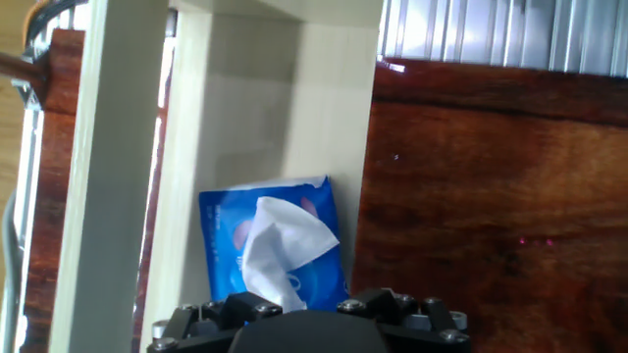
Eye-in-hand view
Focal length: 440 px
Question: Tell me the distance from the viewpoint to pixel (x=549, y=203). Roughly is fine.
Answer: About 58 centimeters from the camera.

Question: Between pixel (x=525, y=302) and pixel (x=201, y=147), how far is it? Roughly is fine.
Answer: roughly 47 centimeters

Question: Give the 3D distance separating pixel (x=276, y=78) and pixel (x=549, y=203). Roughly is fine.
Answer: Somewhere around 42 centimeters.

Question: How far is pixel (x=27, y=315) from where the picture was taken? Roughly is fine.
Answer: Approximately 64 centimeters.

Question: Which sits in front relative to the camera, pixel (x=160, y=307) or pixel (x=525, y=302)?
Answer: I'd say pixel (x=160, y=307).

